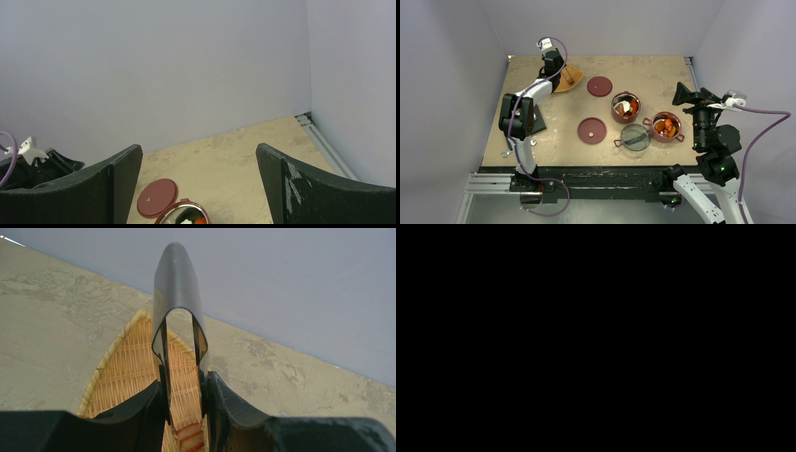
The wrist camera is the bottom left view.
(1) Does the end effector need a leftward or rightward shift to align with the tray at (x=126, y=363)?
Solution: left
(2) Could you estimate how far the tray at (x=126, y=363) is from the camera, in meters?
Solution: approximately 0.282 m
